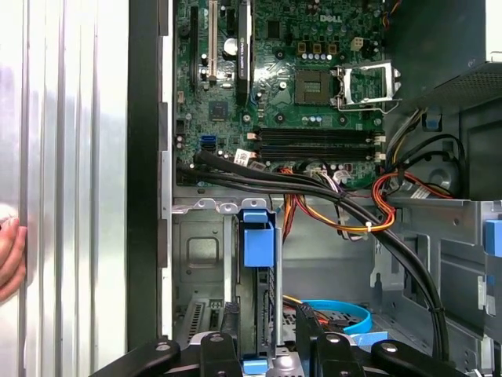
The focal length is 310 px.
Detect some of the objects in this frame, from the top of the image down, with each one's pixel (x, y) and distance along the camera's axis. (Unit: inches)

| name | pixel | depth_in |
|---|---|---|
| silver metal panel | [446, 53] | 10.8 |
| silver metal panel | [63, 64] | 14.1 |
| green motherboard | [243, 67] | 11.4 |
| silver metal panel | [481, 127] | 14.1 |
| black RAM module | [265, 136] | 13.9 |
| black RAM module | [272, 153] | 13.9 |
| black cable bundle | [244, 178] | 11.3 |
| silver metal panel | [453, 229] | 10.1 |
| silver metal panel | [200, 238] | 14.5 |
| silver metal panel | [318, 263] | 15.1 |
| open metal computer case | [392, 301] | 13.9 |
| silver metal panel | [196, 319] | 12.1 |
| blue plastic ring | [365, 324] | 8.2 |

